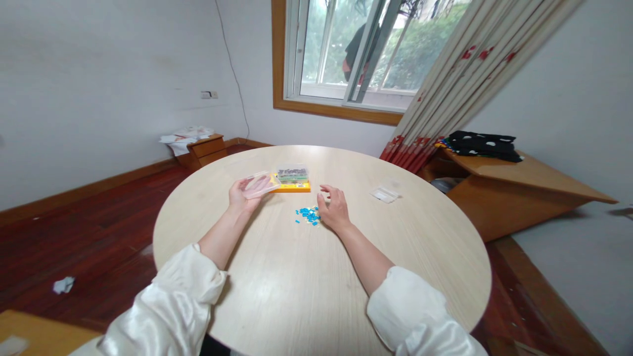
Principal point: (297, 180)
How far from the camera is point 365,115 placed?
166.6 centimetres

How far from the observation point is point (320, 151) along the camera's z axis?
79.9 centimetres

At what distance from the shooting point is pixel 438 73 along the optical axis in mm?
1145

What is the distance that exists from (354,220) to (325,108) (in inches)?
68.24

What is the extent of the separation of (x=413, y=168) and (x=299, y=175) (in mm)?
1726

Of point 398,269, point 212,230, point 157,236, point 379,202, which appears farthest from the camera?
point 379,202

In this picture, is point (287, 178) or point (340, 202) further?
point (287, 178)

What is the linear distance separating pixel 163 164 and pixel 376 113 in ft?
7.939

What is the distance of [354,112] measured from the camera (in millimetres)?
1654

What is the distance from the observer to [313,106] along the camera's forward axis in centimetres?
173.6

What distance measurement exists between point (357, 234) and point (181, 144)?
5.644 ft

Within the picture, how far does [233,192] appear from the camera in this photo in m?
0.355

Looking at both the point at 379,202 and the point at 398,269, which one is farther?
the point at 379,202

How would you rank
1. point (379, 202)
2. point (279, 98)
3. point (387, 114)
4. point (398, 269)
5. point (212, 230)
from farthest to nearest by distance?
point (279, 98) → point (387, 114) → point (379, 202) → point (212, 230) → point (398, 269)

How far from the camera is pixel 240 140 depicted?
98.05 inches

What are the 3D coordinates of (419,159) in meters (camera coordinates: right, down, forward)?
(1.241, -0.279, 1.610)

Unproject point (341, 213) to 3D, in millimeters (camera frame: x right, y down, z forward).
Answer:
(93, 97, 336)

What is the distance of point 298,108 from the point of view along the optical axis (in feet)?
6.185

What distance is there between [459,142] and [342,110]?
1.063m

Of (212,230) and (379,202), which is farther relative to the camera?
(379,202)

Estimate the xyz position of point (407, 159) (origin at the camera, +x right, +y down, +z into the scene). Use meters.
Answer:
(1.136, -0.275, 1.631)

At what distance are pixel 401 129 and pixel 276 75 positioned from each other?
1430mm

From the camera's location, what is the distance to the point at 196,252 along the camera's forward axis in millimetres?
234
